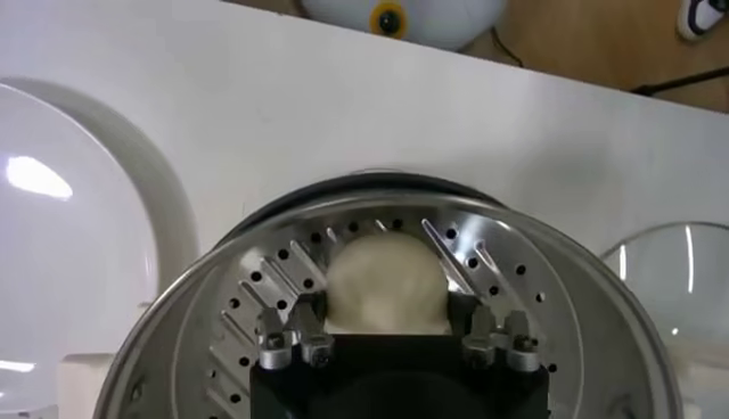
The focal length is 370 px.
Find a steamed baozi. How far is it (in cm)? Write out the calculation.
Location: (385, 282)
Edge pixels: (326, 282), (447, 282)
Size in the image = 447 - 326 = 121 px
True size ≈ 7.5 cm
Distance = focal length * true size / size in the image = 370 * 7.5 / 121 = 22.9 cm
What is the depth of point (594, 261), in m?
0.171
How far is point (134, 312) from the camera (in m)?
0.380
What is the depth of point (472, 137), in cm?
37.7
